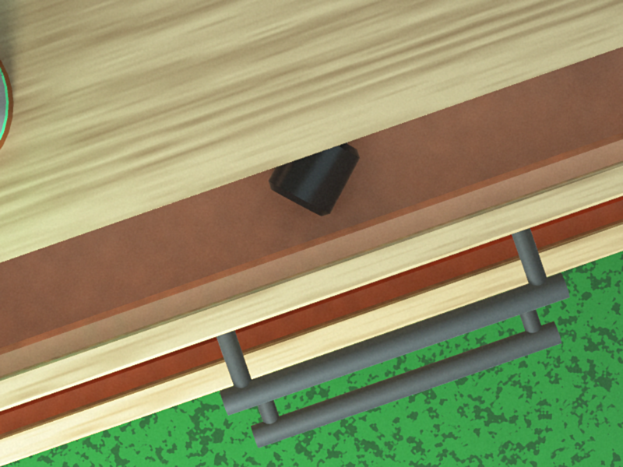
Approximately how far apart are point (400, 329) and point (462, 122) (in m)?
0.10

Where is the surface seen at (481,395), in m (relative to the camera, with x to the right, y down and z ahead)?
(0.092, 0.088, 1.184)

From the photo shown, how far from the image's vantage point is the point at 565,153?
3.034ft

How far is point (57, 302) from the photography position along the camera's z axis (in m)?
0.95

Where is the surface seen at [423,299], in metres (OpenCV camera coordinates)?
(0.049, 0.029, 0.960)

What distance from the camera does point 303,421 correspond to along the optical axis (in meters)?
1.01

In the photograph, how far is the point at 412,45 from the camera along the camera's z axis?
2.737ft

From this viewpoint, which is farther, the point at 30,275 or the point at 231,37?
the point at 30,275

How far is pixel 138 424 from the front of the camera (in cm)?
118.4

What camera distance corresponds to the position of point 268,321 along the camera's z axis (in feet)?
3.23

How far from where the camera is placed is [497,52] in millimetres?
834

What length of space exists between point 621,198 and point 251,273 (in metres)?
0.21

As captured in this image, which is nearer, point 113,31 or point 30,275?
point 113,31

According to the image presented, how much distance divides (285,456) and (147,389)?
23.7 centimetres

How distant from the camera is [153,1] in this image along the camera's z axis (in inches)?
32.82

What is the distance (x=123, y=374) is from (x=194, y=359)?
0.107 ft

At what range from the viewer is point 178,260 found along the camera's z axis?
3.103 ft

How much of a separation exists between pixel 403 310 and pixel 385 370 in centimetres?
22.7

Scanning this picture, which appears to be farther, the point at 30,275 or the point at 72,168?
the point at 30,275

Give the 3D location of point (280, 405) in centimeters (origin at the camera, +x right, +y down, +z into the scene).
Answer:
(-1.7, 9.3, 118.4)

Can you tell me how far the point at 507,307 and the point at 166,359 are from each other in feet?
0.56
